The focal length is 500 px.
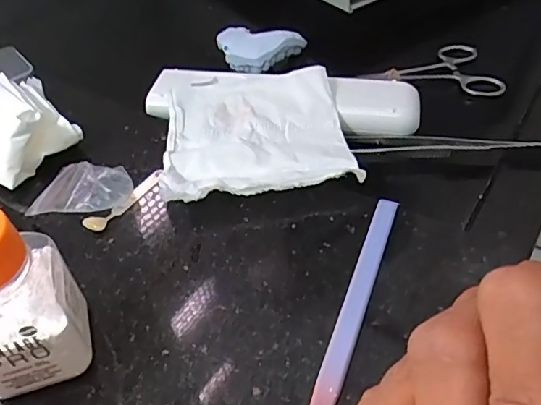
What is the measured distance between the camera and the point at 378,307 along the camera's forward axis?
0.702 feet

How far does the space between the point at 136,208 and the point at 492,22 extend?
0.402 meters

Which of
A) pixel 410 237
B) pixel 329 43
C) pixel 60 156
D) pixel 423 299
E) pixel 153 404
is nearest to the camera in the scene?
pixel 153 404

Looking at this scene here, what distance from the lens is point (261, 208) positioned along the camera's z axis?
26.0cm

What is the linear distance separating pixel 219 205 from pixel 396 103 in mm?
136

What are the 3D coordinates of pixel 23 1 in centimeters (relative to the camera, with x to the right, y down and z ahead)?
(-27.9, -22.8, 56.8)

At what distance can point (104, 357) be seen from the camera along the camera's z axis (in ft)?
0.667

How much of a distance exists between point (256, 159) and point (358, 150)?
64mm

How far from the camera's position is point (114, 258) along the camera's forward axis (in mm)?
242

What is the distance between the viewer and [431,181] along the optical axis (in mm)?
313

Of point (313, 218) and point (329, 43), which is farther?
point (329, 43)

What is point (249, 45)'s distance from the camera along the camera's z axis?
1.280 ft

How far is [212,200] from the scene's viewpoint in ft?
0.862

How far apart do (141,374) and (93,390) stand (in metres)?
0.019

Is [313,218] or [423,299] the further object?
[313,218]

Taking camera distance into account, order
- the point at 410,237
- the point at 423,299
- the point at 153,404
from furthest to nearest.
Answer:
1. the point at 410,237
2. the point at 423,299
3. the point at 153,404

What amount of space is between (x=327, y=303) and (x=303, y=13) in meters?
0.319

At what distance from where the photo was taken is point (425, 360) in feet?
0.375

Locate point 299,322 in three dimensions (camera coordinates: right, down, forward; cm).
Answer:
(1.2, 5.0, 21.1)

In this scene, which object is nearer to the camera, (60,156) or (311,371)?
(311,371)

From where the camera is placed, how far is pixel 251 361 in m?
0.199

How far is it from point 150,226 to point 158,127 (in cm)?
8.9

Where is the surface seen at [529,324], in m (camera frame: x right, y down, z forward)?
(0.051, 0.024, 0.100)
